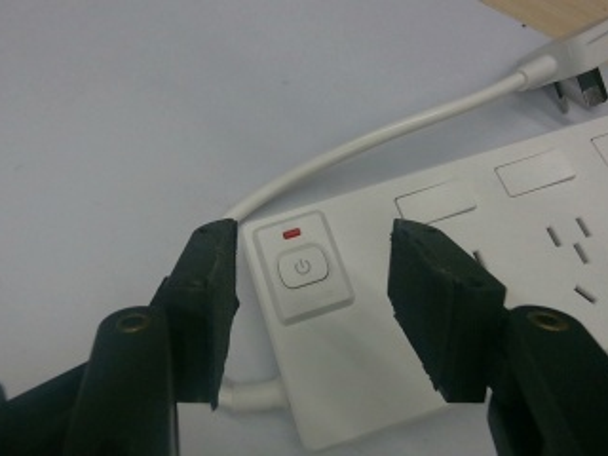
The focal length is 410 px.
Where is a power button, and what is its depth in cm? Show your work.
Location: (306, 266)
Edge pixels: (279, 275), (326, 259)
Size in pixels = sqrt((326 - 279)**2 + (275 - 259)**2) = 50 px
Physical size ~ 1.8 cm
Depth = focal length * physical size / size in pixels = 410 * 1.8 / 50 = 14.8 cm
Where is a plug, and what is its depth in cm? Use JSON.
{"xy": [584, 57], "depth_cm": 17.5}
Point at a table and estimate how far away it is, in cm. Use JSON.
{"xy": [18, 114], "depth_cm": 21.6}
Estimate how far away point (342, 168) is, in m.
0.20
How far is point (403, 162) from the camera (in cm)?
19.7
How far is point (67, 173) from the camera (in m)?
0.20
